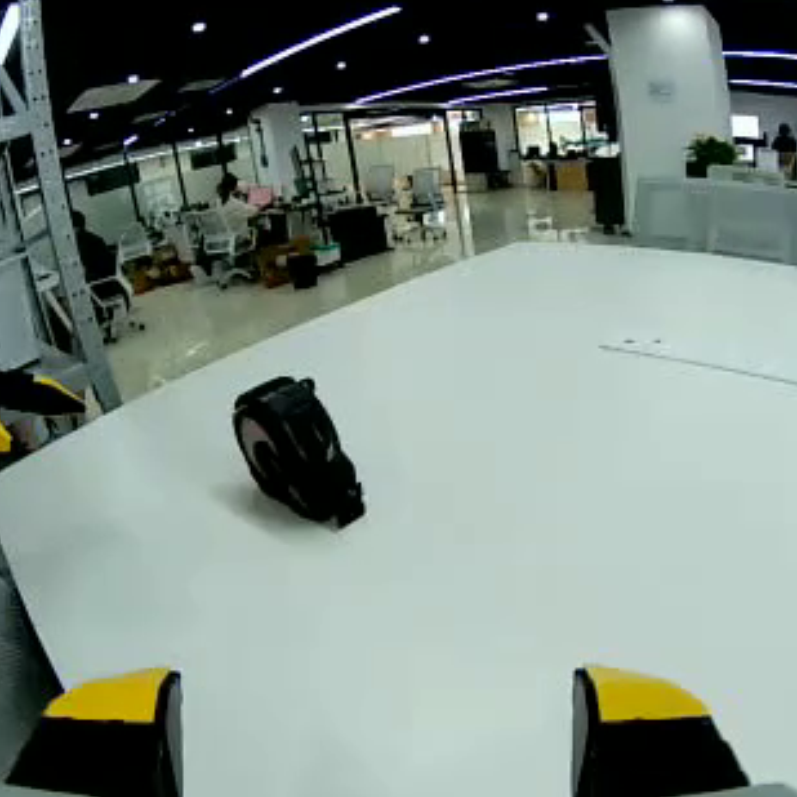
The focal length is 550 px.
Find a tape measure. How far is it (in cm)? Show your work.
Pixel: (295, 450)
Edge pixels: (262, 385), (326, 521)
Size in pixels = √((326 − 262)² + (521 − 385)²) = 150 px
True size ≈ 9.9 cm
Depth = focal length × true size ÷ size in pixels = 550 × 9.9 ÷ 150 = 36.3 cm
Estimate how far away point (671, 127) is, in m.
3.949
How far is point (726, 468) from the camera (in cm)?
33.2
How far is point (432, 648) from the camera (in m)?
0.251
